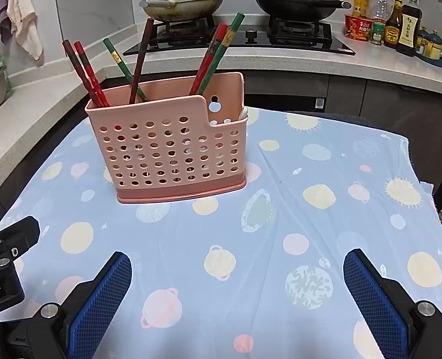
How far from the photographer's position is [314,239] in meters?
0.293

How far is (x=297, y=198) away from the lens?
34.4 cm

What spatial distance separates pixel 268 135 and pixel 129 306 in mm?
350

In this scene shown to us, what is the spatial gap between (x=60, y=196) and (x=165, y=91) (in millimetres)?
239

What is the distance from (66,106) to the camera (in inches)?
22.01

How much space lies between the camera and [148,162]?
31.3 cm

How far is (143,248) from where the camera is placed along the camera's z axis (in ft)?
0.972

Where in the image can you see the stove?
[240, 36]

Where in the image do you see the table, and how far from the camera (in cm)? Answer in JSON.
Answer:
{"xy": [343, 235], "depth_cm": 29.1}

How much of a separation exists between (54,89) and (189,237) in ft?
2.022

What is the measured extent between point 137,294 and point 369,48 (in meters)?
1.056

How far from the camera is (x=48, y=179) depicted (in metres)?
0.393

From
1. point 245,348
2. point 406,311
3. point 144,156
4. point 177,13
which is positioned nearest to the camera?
point 406,311

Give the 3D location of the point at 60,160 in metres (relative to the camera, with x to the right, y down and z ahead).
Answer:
(-0.303, -0.035, 0.428)

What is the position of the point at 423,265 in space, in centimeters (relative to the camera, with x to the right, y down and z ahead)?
(25.1, 10.7, 24.4)

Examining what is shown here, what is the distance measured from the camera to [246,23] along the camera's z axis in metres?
1.062

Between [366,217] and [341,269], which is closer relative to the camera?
[341,269]

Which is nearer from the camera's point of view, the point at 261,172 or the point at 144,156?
the point at 144,156

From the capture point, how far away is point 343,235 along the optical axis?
0.291m
